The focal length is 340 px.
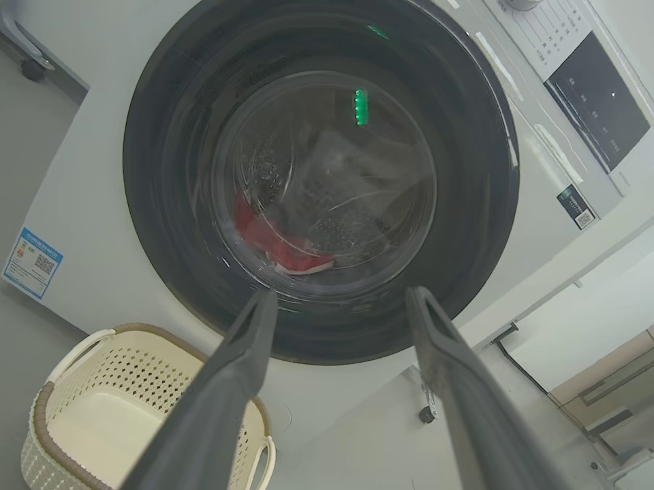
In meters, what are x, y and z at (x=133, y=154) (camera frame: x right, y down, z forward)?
(-0.206, -0.096, 0.359)

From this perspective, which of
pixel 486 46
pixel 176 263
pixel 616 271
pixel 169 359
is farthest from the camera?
pixel 616 271

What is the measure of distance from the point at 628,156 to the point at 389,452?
2.692 ft

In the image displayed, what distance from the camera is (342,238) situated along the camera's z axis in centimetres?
45.5

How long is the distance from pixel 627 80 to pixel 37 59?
115.5 centimetres

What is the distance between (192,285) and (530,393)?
2751mm

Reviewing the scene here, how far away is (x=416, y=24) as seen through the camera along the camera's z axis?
0.984ft

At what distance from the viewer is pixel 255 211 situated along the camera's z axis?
1.470ft

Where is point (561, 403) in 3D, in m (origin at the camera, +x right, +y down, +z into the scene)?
(1.981, 1.346, 2.757)

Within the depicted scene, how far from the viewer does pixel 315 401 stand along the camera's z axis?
52.7cm

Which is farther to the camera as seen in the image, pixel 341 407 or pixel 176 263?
pixel 341 407

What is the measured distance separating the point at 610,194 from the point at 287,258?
40.7 cm

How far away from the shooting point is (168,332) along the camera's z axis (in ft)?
1.564

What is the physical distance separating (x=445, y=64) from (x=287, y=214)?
25.1cm

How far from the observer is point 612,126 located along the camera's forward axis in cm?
35.7

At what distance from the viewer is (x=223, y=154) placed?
0.394 metres

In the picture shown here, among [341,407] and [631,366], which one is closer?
[341,407]

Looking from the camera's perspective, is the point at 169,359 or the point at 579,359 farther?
the point at 579,359

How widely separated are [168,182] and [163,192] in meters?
0.012

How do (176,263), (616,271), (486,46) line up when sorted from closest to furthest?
(486,46) → (176,263) → (616,271)

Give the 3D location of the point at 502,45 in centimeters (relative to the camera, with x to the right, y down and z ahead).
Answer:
(17.9, -20.3, 32.8)

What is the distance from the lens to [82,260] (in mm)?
447

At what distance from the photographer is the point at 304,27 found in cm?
32.1
